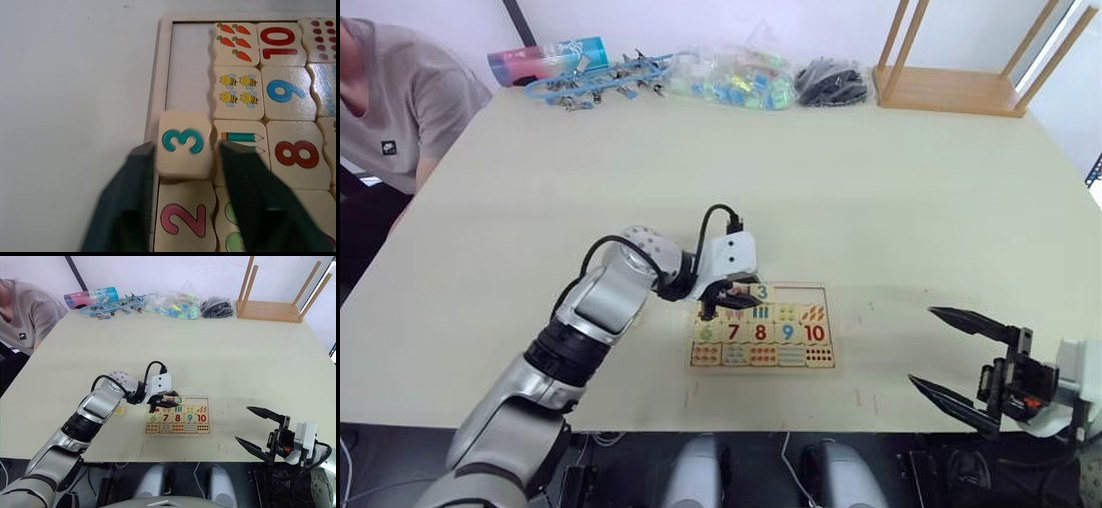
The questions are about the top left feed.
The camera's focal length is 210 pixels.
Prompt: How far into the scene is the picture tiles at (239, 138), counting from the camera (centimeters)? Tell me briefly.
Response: The picture tiles at (239, 138) lies at roughly 11.0 centimeters from the camera.

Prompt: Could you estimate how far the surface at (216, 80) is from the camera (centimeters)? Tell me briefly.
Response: The surface at (216, 80) sits 12.5 centimeters from the camera.

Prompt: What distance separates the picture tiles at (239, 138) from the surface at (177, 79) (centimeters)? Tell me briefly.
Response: distance from the picture tiles at (239, 138) to the surface at (177, 79) is roughly 5.2 centimeters

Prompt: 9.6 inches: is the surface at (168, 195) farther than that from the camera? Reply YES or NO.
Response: NO

